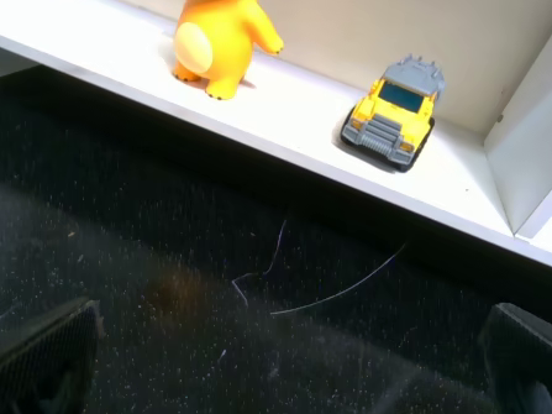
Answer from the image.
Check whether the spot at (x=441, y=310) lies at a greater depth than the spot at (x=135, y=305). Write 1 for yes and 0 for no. 1
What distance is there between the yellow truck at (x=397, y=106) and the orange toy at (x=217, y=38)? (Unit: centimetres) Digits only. 14.5
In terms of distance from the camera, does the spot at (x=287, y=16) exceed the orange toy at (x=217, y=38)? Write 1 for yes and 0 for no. 1
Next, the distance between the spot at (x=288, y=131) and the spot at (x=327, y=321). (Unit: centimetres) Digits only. 15.2
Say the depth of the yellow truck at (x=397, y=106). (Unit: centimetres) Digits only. 29.8
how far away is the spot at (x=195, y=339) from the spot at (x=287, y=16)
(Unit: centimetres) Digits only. 34.9
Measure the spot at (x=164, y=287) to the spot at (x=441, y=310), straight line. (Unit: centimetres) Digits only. 23.0
